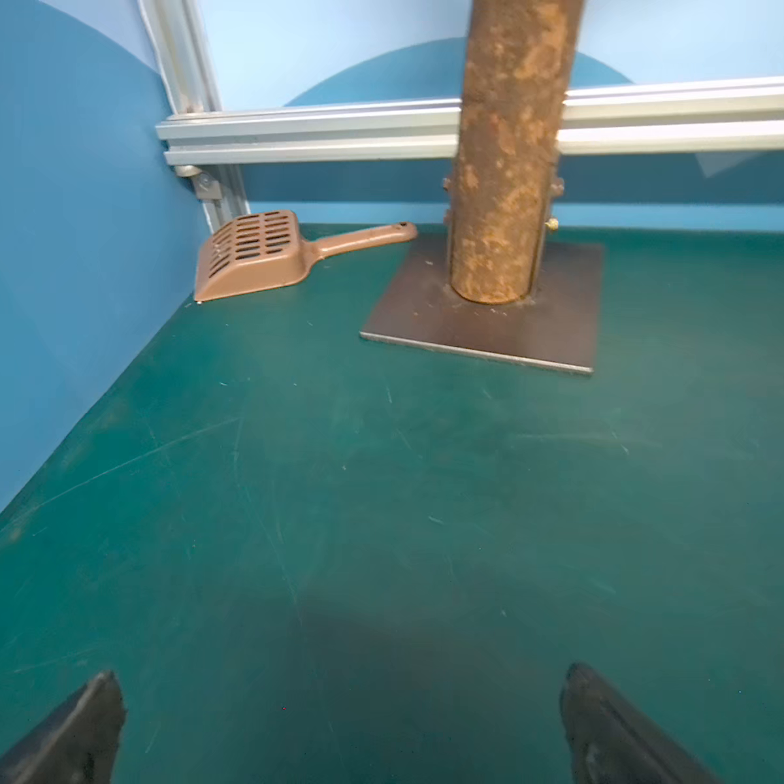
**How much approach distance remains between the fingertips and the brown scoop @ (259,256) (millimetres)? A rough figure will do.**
approximately 306 millimeters

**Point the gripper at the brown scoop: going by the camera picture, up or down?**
up

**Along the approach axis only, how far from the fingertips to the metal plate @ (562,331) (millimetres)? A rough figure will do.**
approximately 195 millimeters

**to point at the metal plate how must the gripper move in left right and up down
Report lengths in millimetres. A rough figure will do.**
134 millimeters right; 10 millimeters up

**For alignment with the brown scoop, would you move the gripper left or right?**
left

